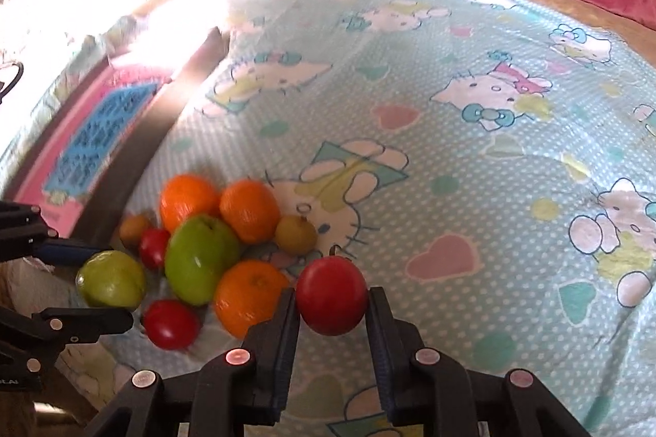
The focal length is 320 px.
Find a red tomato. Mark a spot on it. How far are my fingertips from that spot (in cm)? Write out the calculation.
Where the fingertips would meet: at (336, 302), depth: about 12.9 cm
Red tomato: at (330, 291), depth: about 10.5 cm
Ahead = object depth - fingertip depth = 10.5 - 12.9 = -2.4 cm
Right of the fingertips: about -0.2 cm
Down from the fingertips: about -1.1 cm
Distance = sqrt(ahead^2 + right^2 + down^2) = sqrt((-2.4)^2 + (-0.2)^2 + (-1.1)^2) = 2.6 cm
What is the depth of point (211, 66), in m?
0.292
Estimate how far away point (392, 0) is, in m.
0.341
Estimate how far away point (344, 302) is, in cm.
10.4
